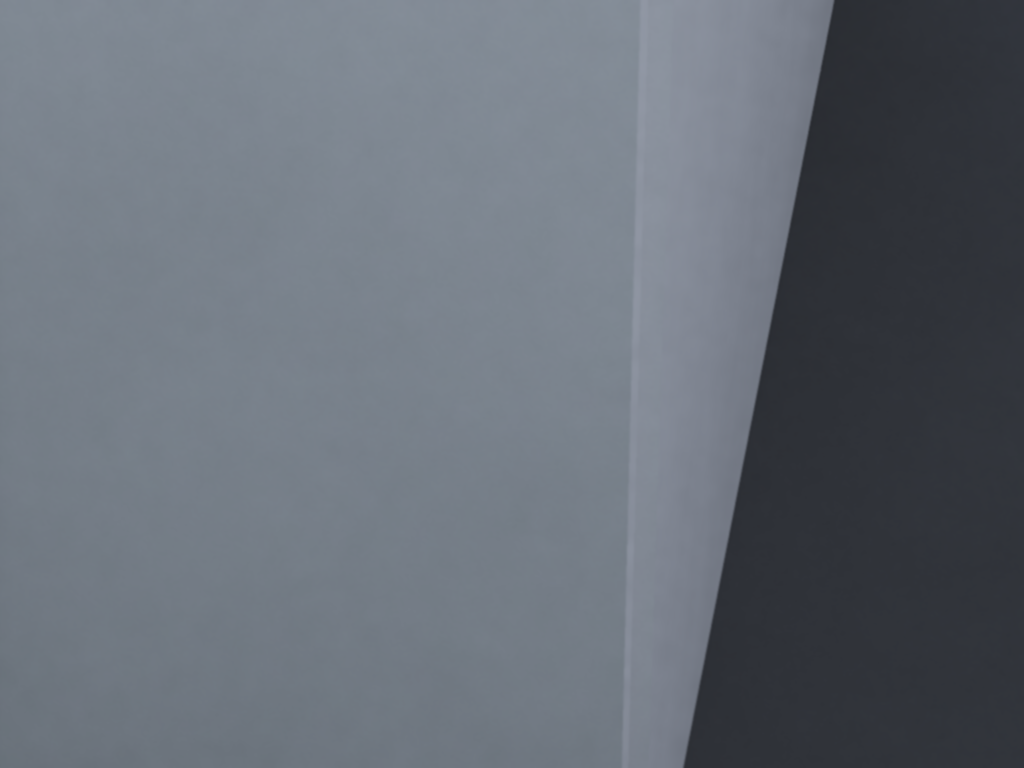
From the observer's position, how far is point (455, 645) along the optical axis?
0.46 meters

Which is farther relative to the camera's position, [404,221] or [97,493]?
[97,493]

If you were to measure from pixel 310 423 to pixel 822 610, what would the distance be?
7.32 inches

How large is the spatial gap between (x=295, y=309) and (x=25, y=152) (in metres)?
0.05

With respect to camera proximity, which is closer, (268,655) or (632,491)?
(632,491)

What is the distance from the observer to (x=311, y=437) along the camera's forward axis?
437 millimetres

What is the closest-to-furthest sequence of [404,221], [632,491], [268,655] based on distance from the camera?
[404,221], [632,491], [268,655]

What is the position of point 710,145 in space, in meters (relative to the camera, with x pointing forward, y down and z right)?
(0.464, -0.039, 0.033)

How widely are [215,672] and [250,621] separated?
15 mm

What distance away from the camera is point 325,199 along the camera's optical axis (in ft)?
1.34

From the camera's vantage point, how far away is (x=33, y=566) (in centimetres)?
46.6

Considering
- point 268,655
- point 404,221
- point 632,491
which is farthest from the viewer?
point 268,655

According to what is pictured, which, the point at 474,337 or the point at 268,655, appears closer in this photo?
the point at 474,337

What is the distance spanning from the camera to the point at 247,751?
1.585ft

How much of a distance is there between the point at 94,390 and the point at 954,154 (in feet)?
1.12

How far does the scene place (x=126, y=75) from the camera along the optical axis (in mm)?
402

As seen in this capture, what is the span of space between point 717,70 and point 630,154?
0.07 m

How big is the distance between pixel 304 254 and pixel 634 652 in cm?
9.4

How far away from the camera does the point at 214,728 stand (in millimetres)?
481

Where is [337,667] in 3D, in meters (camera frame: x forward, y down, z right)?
(0.467, 0.047, -0.029)

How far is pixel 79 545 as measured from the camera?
0.46m

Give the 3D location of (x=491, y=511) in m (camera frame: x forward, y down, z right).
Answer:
(0.439, 0.020, -0.003)

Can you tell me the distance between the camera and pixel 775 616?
58.7 cm
